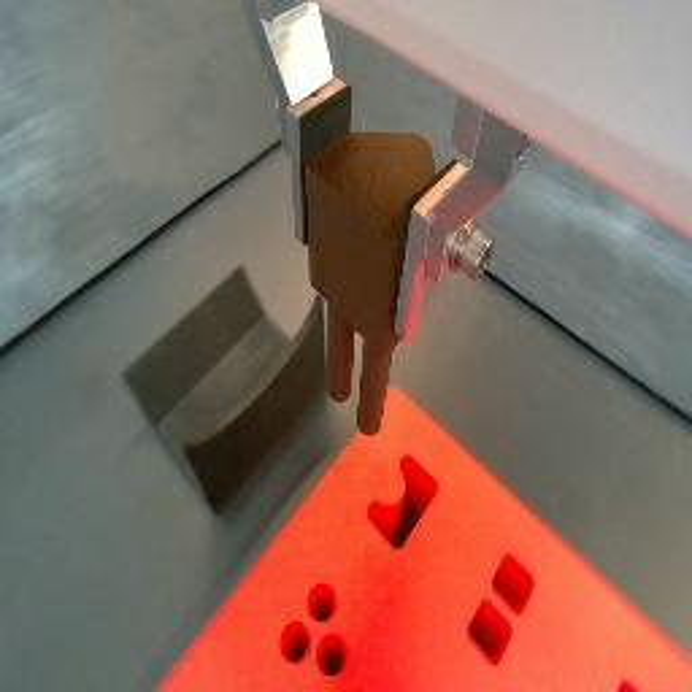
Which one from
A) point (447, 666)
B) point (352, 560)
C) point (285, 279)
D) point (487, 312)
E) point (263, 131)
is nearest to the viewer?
point (447, 666)

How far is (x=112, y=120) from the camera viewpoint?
41.9 cm

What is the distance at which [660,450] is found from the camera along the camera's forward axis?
1.050ft

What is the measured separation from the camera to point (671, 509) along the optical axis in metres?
0.299

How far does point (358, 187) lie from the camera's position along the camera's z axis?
129 millimetres

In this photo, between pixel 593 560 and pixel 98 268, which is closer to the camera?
pixel 593 560

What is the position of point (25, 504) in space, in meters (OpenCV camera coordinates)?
(-0.232, 0.086, 0.311)

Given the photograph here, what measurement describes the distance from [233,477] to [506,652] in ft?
0.618

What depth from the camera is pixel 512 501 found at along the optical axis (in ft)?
0.831

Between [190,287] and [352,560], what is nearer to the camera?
[352,560]

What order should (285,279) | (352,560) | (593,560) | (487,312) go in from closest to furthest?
(352,560), (593,560), (487,312), (285,279)

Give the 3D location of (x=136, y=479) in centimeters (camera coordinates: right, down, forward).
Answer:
(-15.3, 7.5, 31.9)

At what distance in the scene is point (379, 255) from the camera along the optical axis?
124mm

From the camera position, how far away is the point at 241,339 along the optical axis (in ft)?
1.220

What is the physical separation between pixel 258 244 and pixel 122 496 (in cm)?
22.0

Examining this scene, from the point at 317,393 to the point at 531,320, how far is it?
0.200 metres

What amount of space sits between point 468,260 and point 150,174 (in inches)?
16.53

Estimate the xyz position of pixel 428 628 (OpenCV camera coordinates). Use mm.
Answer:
(48, 111, 221)

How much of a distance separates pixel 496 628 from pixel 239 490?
0.603ft

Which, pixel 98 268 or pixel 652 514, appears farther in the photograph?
pixel 98 268

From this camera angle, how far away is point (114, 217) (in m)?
0.422

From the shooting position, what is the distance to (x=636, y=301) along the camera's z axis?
345 mm

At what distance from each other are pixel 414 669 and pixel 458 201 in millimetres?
185
